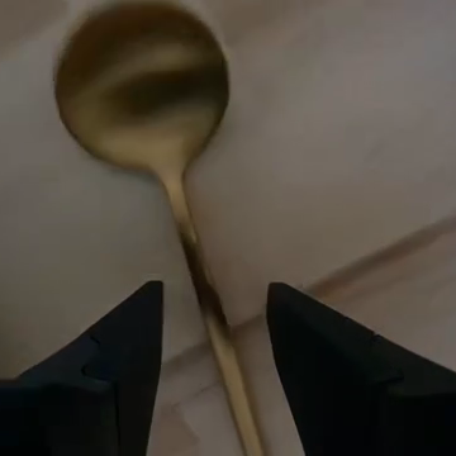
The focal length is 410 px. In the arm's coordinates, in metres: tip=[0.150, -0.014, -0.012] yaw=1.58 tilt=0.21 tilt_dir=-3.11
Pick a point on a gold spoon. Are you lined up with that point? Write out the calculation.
Gold spoon: at (143, 76)
Going straight down, the gripper lands at: (221, 300)
Offset right in the image ~ -0.019 m
Offset up in the image ~ 0.057 m
Image right, in the arm's axes = (cos(yaw), sin(yaw)) = (cos(1.58), sin(1.58)) = (-0.009, 1.000)
Image up, in the arm's axes = (-sin(yaw), cos(yaw)) = (-1.000, -0.009)
Move = offset right * image right + offset up * image up = -0.019 * (-0.009, 1.000) + 0.057 * (-1.000, -0.009) = (-0.057, -0.020) m
Goal = tip + move = (0.150, -0.014) + (-0.057, -0.020) = (0.093, -0.034) m
Distance to move = sqrt((-0.057)**2 + (-0.020)**2) = 0.060 m
Lined up (within 0.02 m)? 0.060 >= 0.02, so no
